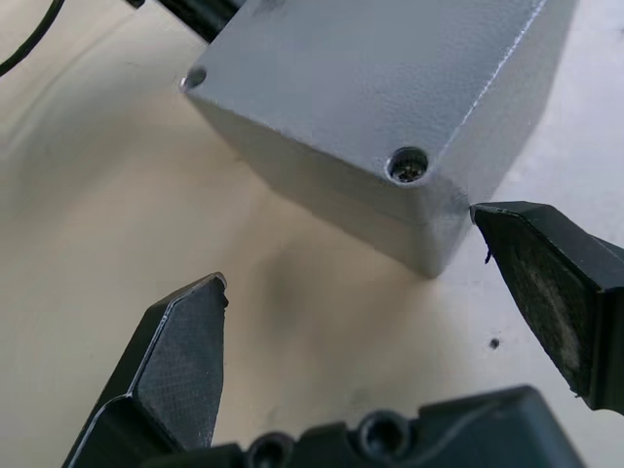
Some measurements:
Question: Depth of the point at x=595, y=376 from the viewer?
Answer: About 64 mm.

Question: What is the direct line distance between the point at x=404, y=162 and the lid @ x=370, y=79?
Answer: Around 23 mm, point to point.

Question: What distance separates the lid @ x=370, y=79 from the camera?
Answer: That's 86 mm.

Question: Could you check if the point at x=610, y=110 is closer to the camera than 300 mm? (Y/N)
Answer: Y

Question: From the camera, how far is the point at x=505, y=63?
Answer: I'd say 75 mm.

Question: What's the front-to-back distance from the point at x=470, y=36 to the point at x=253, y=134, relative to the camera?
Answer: 28 mm, approximately.

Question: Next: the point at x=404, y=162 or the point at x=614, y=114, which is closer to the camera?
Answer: That's the point at x=404, y=162.

